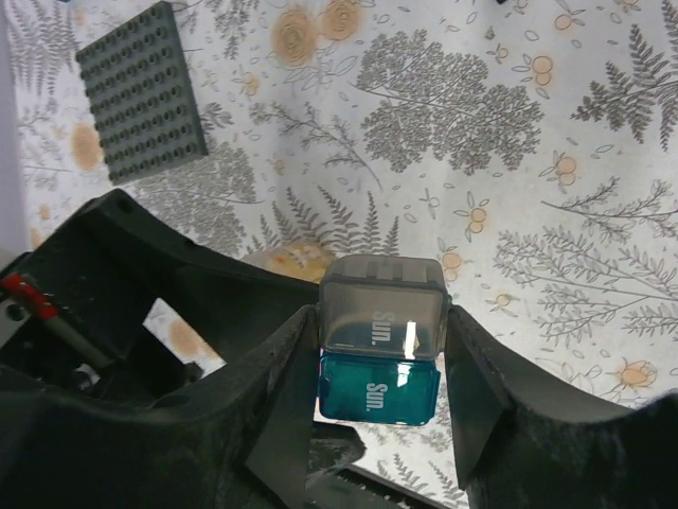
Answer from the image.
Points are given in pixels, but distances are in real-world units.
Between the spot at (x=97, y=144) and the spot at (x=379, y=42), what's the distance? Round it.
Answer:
about 0.32 metres
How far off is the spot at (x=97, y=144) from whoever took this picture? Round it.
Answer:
about 0.48 metres
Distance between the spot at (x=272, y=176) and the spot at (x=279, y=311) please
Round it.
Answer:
about 0.18 metres
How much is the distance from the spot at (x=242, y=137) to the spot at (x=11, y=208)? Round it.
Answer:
about 0.40 metres
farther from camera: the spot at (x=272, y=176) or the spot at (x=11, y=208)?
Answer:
the spot at (x=11, y=208)
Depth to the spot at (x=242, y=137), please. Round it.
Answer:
about 0.38 metres
